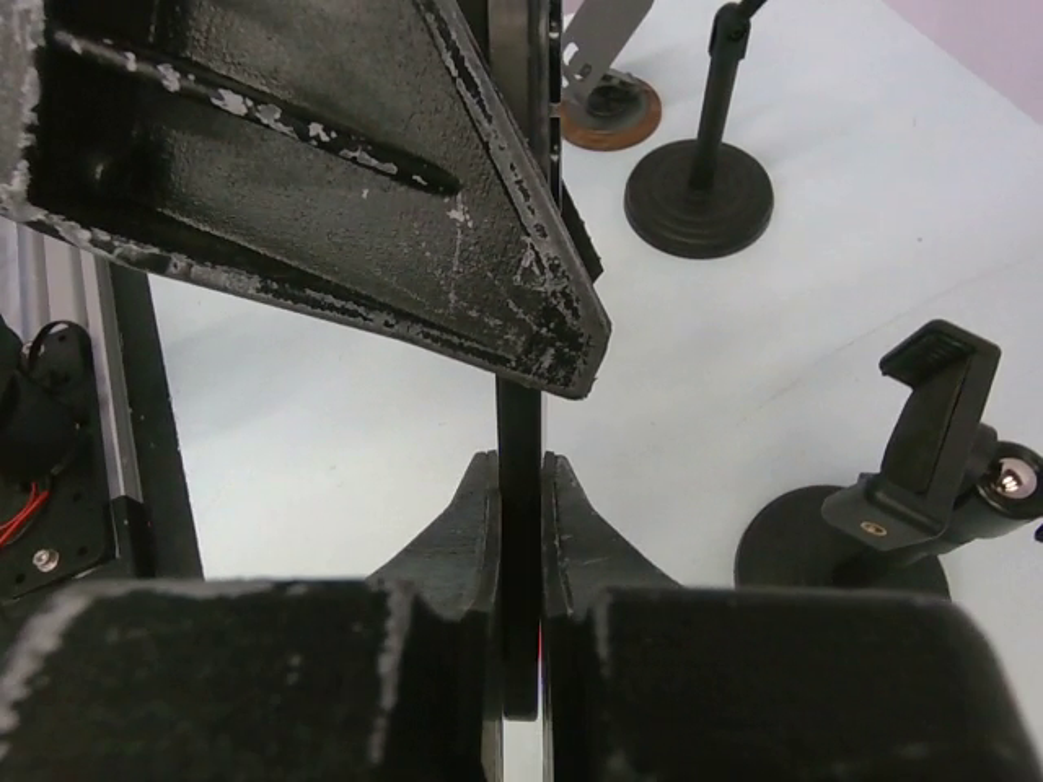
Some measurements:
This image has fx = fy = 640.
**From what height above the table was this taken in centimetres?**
38.4

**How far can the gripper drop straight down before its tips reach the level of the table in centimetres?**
24.4

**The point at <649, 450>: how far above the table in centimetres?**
0.0

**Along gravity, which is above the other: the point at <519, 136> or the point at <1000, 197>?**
point at <519, 136>

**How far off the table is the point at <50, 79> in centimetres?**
34.1

